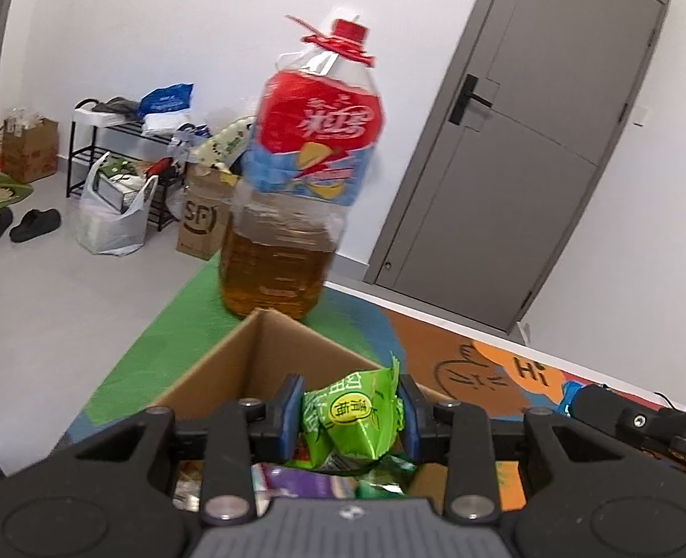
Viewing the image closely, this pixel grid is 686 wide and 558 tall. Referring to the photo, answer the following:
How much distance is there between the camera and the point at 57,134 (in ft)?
6.112

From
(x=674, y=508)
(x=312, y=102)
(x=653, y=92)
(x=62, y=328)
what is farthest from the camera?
(x=653, y=92)

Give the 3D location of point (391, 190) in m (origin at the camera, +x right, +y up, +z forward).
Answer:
(0.220, 0.401, 1.875)

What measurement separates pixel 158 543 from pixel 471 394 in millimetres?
424

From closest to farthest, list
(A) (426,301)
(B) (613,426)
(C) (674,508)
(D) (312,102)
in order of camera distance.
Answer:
(C) (674,508)
(B) (613,426)
(D) (312,102)
(A) (426,301)

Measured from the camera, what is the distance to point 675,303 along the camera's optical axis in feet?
3.400

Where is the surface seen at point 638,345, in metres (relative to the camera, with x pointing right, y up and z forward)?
(1.009, -0.223, 1.165)

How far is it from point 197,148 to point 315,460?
5.261 feet

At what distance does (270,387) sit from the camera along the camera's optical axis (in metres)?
0.292

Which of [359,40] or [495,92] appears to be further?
[495,92]

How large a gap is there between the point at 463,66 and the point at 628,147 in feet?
2.725

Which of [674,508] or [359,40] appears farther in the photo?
[359,40]

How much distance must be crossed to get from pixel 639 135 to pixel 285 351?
1.887 metres

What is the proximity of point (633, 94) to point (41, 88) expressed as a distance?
308.6 centimetres

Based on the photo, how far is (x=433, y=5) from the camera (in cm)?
146.3

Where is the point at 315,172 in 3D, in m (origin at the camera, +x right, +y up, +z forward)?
(-0.024, 0.090, 0.349)

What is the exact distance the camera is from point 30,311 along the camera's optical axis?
1.156 m

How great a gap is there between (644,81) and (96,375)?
2.486m

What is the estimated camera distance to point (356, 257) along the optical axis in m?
2.047

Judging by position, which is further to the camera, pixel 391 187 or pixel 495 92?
pixel 391 187

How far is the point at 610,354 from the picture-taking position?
4.257 ft

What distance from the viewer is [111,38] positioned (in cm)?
161.7

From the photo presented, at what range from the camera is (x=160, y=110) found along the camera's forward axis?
1666mm
